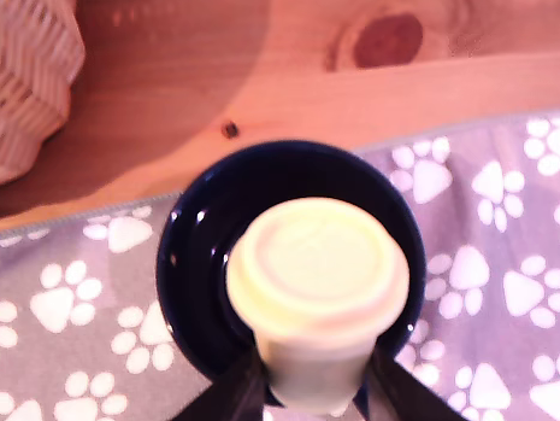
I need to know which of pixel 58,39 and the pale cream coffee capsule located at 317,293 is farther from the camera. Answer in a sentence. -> Between pixel 58,39 and the pale cream coffee capsule located at 317,293, the greater distance from the camera belongs to pixel 58,39.
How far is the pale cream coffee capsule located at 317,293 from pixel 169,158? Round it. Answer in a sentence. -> The straight-line distance between the pale cream coffee capsule located at 317,293 and pixel 169,158 is 8 in.
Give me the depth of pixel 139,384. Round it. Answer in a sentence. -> The distance from the camera to pixel 139,384 is 9 in.
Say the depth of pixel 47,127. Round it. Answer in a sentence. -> Judging by eye, pixel 47,127 is 9 in from the camera.
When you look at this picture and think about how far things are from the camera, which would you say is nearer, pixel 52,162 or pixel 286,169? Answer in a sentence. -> Of pixel 286,169 and pixel 52,162, the one nearer the lens is pixel 286,169.
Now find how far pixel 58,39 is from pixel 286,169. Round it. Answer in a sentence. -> Pixel 286,169 and pixel 58,39 are 4 in apart.
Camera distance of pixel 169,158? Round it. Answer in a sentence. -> The distance between the lens and pixel 169,158 is 11 in.
